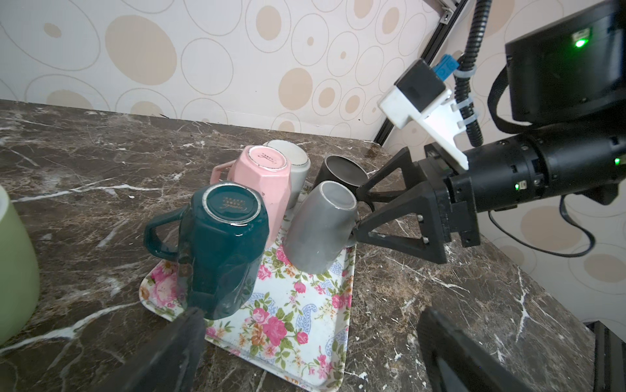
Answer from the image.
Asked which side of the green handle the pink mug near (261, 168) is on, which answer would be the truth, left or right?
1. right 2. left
1. right
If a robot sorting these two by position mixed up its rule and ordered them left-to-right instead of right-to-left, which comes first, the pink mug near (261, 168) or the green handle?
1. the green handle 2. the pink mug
1. the green handle
